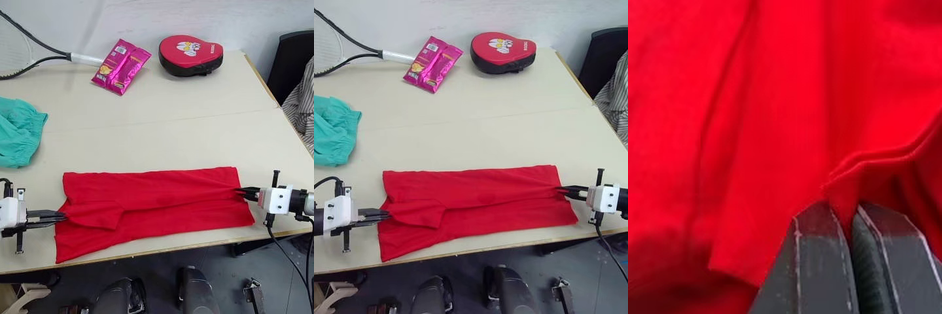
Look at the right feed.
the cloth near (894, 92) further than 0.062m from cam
yep
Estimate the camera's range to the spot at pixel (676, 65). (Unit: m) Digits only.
0.142
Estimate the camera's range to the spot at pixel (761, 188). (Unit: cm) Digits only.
11.3
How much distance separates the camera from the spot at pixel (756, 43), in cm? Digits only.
13.9
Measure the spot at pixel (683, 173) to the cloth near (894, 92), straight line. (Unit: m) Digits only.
0.052
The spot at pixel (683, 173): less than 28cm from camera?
yep
